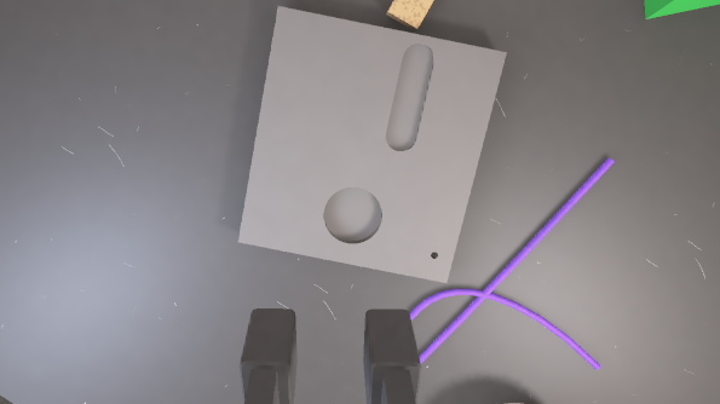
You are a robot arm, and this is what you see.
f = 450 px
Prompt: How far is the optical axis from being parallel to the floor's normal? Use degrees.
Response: 14°

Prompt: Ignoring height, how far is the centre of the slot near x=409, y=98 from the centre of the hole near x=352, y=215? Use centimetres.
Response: 11.2 centimetres

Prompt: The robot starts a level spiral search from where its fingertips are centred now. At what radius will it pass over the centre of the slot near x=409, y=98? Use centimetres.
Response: 8.0 centimetres

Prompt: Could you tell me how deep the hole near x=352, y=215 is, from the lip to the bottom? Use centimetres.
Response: 0.9 centimetres

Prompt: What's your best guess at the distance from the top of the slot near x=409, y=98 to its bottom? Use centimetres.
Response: 0.5 centimetres

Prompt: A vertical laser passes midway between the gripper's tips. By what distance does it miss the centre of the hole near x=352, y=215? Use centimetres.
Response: 5.4 centimetres

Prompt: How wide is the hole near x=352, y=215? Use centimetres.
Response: 5.2 centimetres

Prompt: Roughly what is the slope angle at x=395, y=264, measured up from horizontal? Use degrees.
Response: 0°

